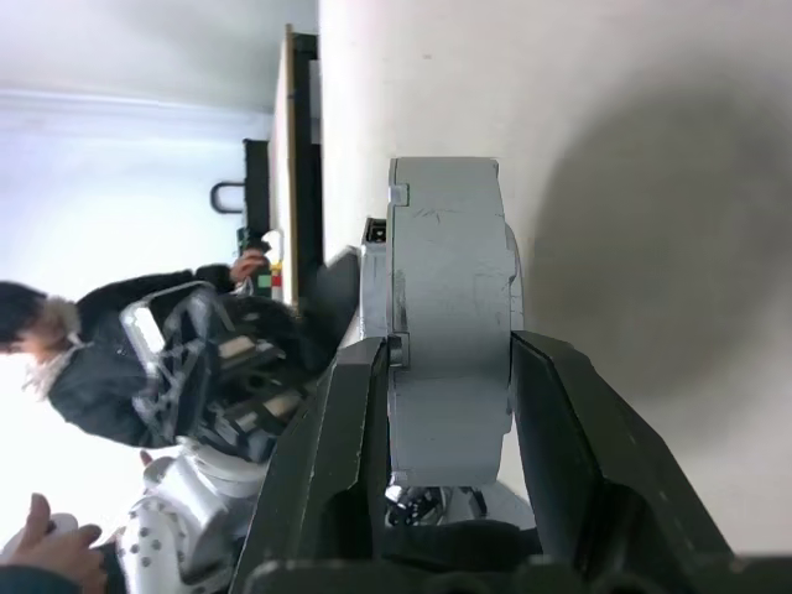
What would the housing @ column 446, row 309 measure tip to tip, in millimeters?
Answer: 78 mm
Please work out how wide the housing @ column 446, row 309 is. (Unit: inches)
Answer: 0.9 in
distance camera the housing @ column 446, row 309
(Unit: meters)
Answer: 0.095 m
